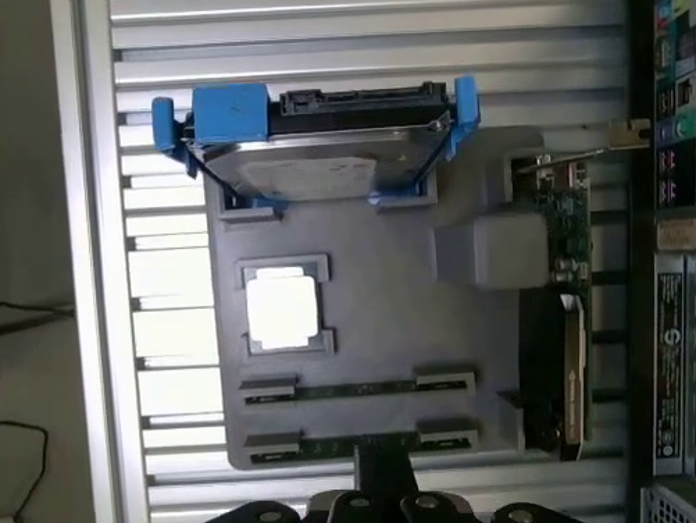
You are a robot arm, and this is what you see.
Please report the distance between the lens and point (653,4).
13.3 inches

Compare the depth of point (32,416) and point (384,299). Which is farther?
Point (32,416)

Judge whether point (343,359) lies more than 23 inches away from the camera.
Nope

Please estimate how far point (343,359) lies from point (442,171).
5.3 inches

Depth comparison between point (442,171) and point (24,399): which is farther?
Point (24,399)

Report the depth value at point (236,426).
13.8 inches

